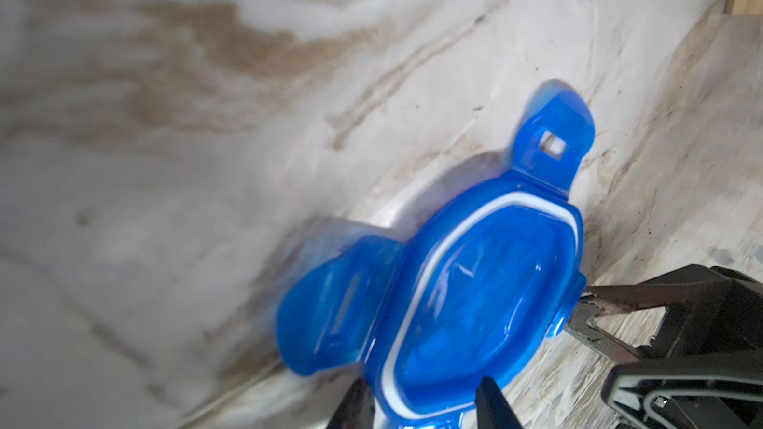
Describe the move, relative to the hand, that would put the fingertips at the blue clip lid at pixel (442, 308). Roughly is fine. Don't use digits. Right by zero centimetres, up by two centimetres and forward by one centimetre.
